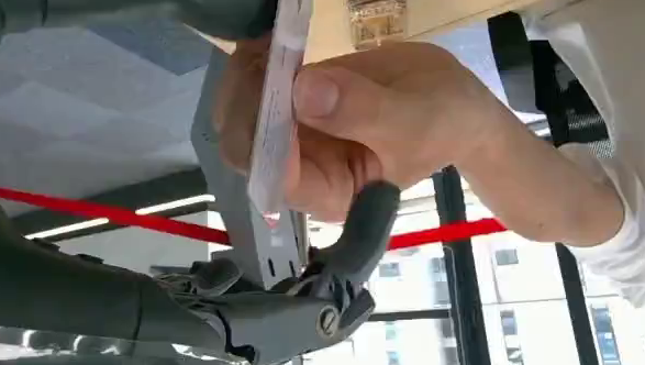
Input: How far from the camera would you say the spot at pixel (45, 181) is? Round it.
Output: 3.4 m
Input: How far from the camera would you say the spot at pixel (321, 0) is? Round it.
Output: 0.5 m
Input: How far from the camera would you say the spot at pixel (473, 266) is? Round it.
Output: 3.7 m
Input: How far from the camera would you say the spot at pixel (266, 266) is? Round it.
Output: 1.3 m
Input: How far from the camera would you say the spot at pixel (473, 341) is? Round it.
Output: 3.5 m
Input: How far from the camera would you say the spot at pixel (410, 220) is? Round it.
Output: 4.2 m
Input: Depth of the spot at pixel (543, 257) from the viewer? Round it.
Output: 3.5 m
